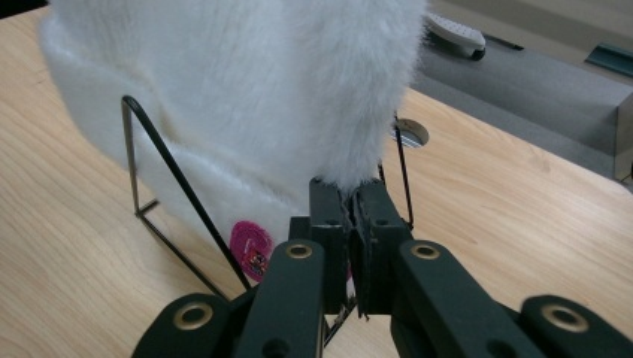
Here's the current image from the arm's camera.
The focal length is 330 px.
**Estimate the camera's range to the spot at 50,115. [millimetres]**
About 346 mm.

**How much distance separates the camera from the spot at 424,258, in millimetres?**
67 mm, roughly.

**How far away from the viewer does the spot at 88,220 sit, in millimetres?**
Maybe 274 mm.

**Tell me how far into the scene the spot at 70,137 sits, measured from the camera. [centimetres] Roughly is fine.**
Somewhere near 33 cm.

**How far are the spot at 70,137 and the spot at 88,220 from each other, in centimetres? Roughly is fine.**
They're about 11 cm apart.

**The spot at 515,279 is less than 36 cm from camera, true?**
yep

